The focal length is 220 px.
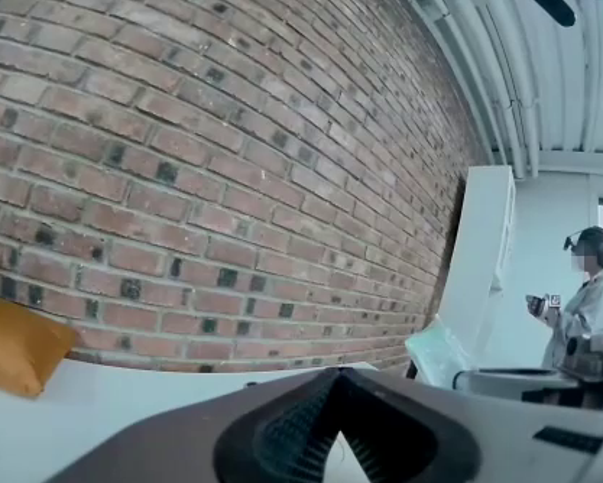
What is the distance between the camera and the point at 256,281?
20.53 inches

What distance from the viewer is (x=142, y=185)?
1.230ft

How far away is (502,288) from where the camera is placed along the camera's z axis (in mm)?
1202

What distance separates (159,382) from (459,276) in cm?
130.5

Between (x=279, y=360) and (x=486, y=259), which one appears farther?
(x=486, y=259)

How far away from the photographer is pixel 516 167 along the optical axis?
1447mm

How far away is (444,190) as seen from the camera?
1.041m

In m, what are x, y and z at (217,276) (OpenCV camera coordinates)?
(-0.186, 0.076, 0.471)

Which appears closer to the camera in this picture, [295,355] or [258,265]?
[258,265]

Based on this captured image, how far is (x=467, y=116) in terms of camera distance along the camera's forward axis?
1.226m

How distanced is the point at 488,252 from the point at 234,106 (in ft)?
4.043

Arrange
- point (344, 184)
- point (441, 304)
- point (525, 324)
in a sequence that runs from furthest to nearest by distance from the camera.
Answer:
point (525, 324), point (441, 304), point (344, 184)

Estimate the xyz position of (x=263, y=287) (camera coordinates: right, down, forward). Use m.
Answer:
(-0.094, 0.112, 0.533)

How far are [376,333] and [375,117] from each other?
833 millimetres

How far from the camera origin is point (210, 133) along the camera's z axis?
43.1 cm

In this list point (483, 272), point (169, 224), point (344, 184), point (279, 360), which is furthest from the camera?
point (483, 272)

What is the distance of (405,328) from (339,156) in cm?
86.6

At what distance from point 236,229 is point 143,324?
282 mm

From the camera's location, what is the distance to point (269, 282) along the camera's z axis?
0.541 meters

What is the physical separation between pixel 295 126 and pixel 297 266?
36.6 cm

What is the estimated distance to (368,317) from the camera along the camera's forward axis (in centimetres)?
77.4

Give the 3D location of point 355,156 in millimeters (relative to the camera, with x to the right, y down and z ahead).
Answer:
(163, -269, 654)

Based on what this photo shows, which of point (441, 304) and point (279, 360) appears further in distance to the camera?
point (441, 304)
